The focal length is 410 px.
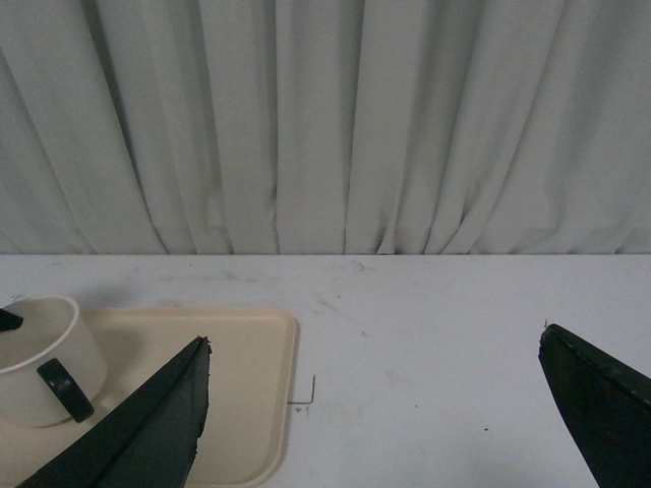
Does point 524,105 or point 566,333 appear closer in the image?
point 566,333

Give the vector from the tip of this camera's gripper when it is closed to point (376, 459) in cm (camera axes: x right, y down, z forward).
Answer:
(3.6, 15.9, 24.7)

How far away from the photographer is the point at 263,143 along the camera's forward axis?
0.51m

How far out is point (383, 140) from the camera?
1.642ft

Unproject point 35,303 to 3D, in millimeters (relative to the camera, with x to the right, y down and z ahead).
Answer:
(-280, 52, 386)

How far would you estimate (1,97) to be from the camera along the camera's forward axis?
0.49m

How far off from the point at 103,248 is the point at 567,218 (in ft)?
2.28

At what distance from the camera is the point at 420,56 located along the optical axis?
0.45 meters

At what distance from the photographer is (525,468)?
340 mm

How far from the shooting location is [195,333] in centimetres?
48.2

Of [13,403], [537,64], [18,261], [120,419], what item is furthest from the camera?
[18,261]

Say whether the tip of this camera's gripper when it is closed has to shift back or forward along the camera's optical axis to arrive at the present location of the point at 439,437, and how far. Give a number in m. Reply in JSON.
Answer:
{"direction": "forward", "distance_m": 0.265}

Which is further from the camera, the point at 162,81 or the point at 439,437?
the point at 162,81

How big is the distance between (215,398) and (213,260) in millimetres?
266

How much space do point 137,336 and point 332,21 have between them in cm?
42.3

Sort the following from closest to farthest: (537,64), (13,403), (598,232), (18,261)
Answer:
(13,403) → (537,64) → (598,232) → (18,261)

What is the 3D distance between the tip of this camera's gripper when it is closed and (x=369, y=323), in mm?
405

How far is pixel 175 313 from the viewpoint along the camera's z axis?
1.667 feet

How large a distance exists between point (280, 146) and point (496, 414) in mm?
383

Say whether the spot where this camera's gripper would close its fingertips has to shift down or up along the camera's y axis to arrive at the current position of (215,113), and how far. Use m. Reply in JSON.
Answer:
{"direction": "up", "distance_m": 0.184}

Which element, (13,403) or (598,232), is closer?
(13,403)

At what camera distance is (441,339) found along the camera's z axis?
18.63 inches

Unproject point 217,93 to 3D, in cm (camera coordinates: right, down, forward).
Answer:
(-12.6, -18.0, 46.5)

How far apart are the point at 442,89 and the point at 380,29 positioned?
106 millimetres

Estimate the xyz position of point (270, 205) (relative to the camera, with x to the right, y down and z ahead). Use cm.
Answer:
(-7.9, -6.1, 57.2)

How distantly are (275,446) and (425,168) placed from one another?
381 millimetres

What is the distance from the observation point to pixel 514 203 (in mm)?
560
